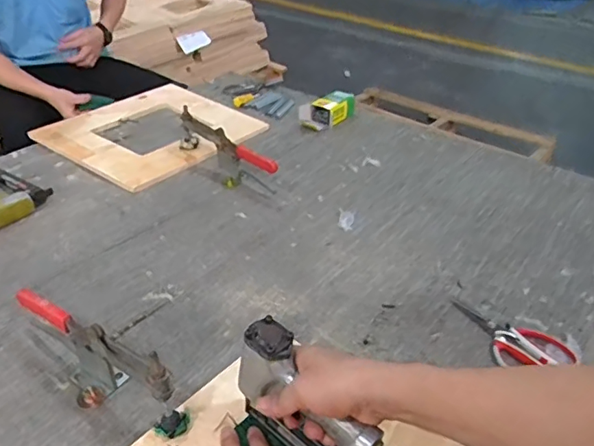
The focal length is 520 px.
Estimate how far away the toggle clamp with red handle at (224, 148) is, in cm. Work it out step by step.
Endpoints: (185, 134), (275, 192)
Actual size ≈ 23.1 cm
Size in the image = √((275 - 185)² + (192 - 134)²) = 107 px
Distance from the camera = focal length · actual size / size in the image = 520 · 23.1 / 107 = 112.3 cm
